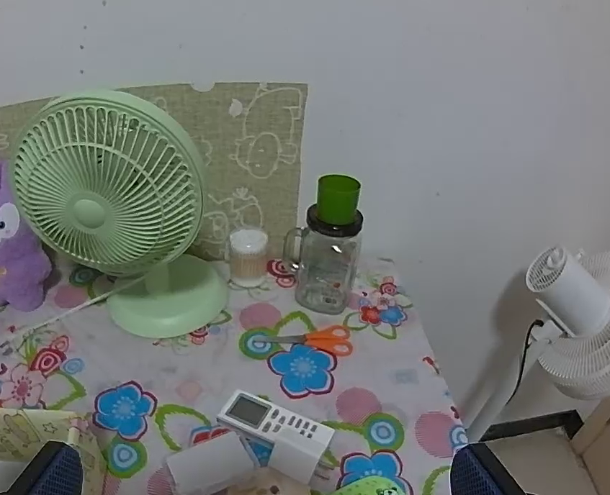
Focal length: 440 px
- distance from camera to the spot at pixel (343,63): 57.1 cm
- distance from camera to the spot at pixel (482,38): 56.6 cm
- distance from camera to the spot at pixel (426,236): 75.1 cm
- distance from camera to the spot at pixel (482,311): 87.3 cm
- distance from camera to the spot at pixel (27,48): 46.9 cm
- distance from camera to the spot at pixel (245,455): 37.7 cm
